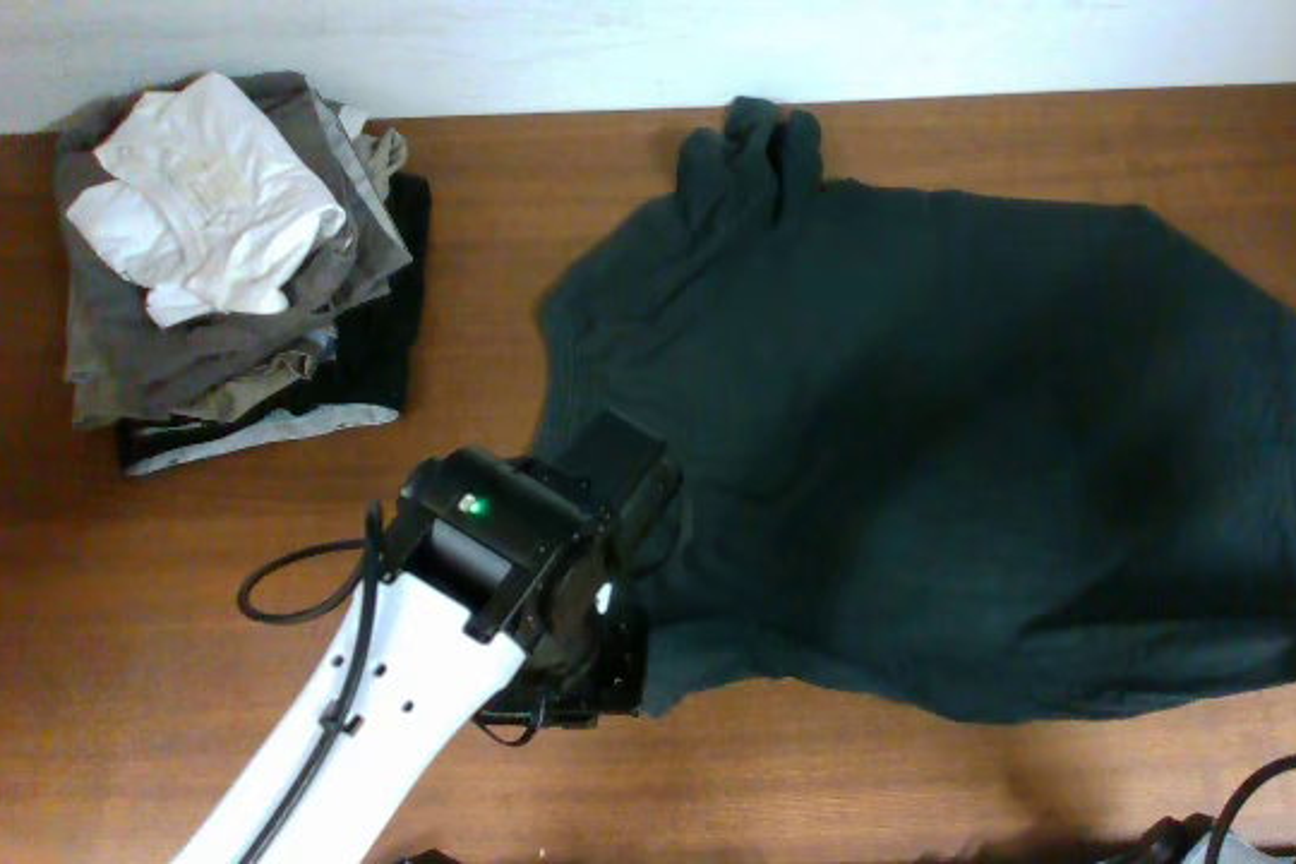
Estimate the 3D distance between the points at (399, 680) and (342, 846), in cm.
6.4
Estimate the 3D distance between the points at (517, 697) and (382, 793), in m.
0.173
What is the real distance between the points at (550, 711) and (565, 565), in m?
0.160
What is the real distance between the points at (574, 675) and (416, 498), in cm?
16.1
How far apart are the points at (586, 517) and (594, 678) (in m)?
0.168
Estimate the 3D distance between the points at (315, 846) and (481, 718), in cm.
19.9
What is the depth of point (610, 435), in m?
0.540
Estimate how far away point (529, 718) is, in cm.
59.9
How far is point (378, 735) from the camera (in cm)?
41.9
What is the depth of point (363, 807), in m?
0.416
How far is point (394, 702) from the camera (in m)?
0.424
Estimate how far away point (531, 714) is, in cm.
59.7
